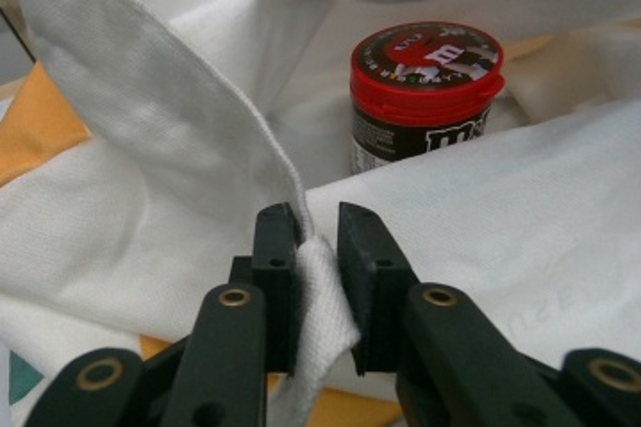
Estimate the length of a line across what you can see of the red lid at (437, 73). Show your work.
Real size ≈ 5.8 cm
Endpoints: (352, 73), (499, 73)
Size in the image = 499 - 352 = 147 px
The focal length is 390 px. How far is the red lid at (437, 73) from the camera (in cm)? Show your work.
Depth = focal length * real size / size in the image = 390 * 5.8 / 147 = 15.4 cm
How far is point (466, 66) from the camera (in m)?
0.156
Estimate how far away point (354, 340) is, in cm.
7.9
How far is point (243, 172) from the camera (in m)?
0.119
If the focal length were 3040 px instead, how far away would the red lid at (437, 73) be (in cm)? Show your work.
Depth = focal length * real size / size in the image = 3040 * 5.8 / 147 = 119.9 cm
